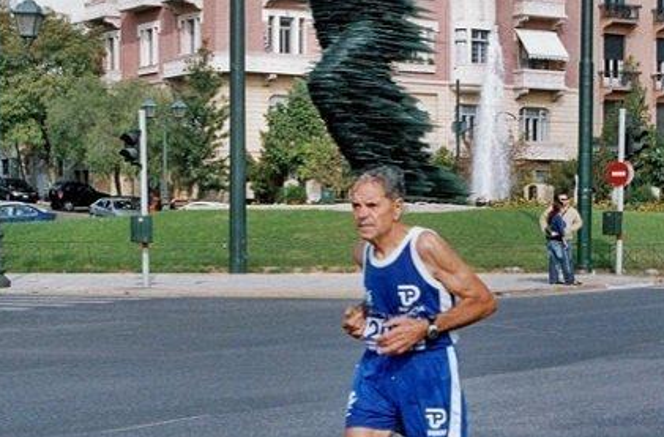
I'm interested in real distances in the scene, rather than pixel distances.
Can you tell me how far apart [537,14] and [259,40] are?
14.2 meters

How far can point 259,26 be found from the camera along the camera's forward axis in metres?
66.4

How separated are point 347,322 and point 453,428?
0.58m

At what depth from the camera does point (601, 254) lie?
36225 mm

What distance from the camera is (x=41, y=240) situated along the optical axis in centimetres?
3827

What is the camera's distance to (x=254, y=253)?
35142 mm

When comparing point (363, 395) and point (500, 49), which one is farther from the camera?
point (500, 49)

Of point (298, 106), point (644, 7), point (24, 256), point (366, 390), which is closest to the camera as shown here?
point (366, 390)

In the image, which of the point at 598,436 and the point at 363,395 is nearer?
the point at 363,395

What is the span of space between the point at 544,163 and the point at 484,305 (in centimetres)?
6815

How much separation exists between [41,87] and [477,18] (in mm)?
20282

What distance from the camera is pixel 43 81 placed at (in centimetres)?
6943

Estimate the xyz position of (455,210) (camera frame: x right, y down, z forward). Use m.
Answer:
(3.47, -0.22, 43.34)

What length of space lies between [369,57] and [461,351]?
4.94 m

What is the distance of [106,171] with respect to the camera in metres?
68.1

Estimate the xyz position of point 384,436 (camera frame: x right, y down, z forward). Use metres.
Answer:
(0.20, 0.84, 5.89)

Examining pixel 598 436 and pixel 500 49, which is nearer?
pixel 598 436

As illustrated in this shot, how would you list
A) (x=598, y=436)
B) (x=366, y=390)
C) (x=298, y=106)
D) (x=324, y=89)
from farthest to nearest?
1. (x=298, y=106)
2. (x=324, y=89)
3. (x=598, y=436)
4. (x=366, y=390)

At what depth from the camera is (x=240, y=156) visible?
3123 centimetres

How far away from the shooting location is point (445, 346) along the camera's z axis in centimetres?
591

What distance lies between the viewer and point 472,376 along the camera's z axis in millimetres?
14248

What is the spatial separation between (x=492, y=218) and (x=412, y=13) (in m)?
27.4

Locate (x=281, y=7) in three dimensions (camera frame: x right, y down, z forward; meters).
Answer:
(-2.21, -9.20, 66.91)
